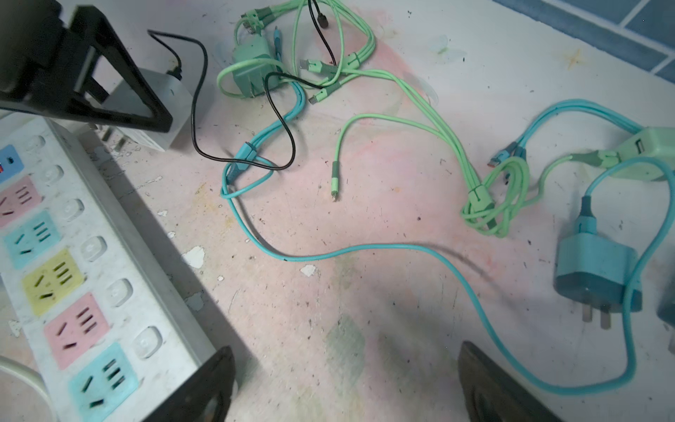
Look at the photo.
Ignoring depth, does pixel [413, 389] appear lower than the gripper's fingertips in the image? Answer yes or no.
yes
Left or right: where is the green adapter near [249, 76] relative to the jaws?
left
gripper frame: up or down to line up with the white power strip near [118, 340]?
down
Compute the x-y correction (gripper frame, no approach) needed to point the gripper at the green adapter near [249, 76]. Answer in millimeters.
left 92 millimeters; up 101 millimeters
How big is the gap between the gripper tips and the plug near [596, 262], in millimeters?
about 201 millimeters
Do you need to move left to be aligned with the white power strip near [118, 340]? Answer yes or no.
yes
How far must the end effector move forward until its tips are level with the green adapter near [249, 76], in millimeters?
about 215 millimeters
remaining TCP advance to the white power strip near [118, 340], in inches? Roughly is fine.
about 2 inches
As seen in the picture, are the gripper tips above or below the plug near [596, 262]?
below
